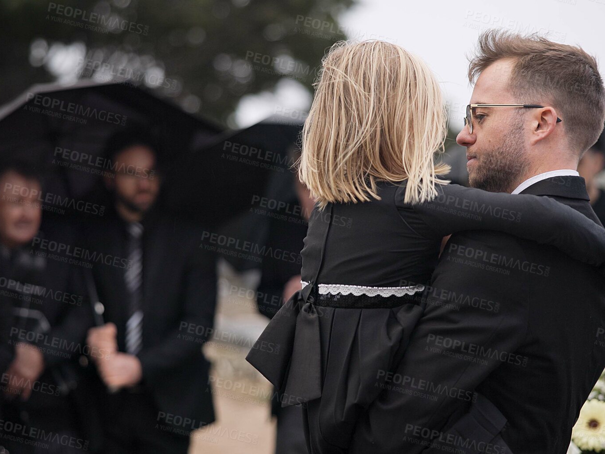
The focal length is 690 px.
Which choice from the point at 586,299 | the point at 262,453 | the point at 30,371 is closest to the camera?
the point at 586,299

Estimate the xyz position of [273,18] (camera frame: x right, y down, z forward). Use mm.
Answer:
(-669, -4858, 16076)

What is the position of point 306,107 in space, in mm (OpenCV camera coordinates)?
(85, -2868, 16594)

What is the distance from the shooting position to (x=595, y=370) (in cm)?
226

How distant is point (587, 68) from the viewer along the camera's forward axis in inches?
93.6

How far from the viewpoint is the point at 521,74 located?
236 cm

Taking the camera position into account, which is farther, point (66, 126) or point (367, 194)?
point (66, 126)

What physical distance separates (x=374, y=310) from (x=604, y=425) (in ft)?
4.11

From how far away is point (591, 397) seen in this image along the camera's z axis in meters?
3.01

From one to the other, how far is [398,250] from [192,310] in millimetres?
3432

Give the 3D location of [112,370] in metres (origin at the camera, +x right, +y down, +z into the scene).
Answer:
(-1.38, 1.04, 5.03)

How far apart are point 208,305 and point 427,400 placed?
11.6 feet

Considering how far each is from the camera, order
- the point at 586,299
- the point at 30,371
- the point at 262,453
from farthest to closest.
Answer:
the point at 262,453 → the point at 30,371 → the point at 586,299

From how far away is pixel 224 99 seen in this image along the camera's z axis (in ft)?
55.7

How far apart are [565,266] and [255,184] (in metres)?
3.85

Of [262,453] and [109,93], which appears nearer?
[109,93]

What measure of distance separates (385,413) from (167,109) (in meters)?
3.92

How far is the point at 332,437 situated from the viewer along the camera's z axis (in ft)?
7.06

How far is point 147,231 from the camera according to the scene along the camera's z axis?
5.40 m

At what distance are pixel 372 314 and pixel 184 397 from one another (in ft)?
11.1

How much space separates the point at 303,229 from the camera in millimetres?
5266

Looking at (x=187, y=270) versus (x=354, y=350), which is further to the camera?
(x=187, y=270)

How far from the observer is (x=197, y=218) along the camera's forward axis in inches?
220
